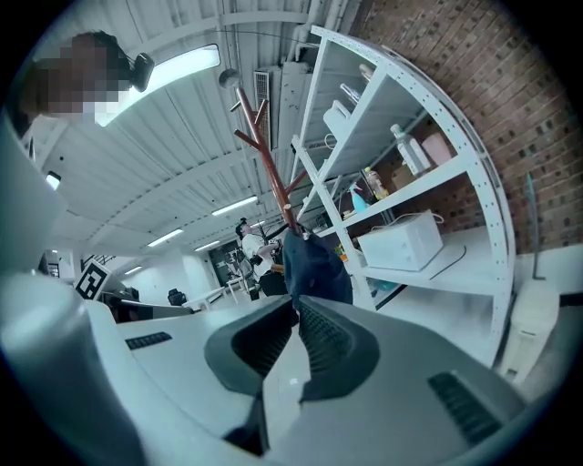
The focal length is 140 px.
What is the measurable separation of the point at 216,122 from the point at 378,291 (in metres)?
2.860

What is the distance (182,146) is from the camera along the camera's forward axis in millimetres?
1473

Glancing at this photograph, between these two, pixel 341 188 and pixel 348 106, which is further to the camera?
pixel 341 188

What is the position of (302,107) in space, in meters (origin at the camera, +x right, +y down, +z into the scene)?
(0.137, -1.559, 1.399)

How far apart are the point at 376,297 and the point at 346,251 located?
0.630 metres

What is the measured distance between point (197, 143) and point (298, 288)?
2377 mm

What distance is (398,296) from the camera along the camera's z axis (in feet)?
3.284

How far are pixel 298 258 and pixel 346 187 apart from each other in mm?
1595

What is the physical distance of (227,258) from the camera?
4.340 meters

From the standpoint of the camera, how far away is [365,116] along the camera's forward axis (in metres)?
0.503

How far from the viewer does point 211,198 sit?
312.9 centimetres

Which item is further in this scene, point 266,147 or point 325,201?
point 325,201

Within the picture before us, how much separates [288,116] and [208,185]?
212.1cm

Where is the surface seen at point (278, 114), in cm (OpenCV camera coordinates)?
(-17.8, -150.3, 145.8)

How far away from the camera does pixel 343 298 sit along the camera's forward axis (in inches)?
9.54

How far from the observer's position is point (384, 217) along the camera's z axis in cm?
123.5

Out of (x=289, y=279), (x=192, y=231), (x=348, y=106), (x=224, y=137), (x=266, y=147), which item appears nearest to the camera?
(x=289, y=279)

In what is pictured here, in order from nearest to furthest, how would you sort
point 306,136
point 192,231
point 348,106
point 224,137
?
point 348,106 < point 306,136 < point 224,137 < point 192,231

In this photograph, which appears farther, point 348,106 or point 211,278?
point 211,278

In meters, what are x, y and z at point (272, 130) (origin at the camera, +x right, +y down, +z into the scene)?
(-0.274, -1.425, 1.697)

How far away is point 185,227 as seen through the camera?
3666 millimetres

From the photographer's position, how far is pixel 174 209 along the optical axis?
2698 millimetres

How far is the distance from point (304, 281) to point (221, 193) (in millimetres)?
3538
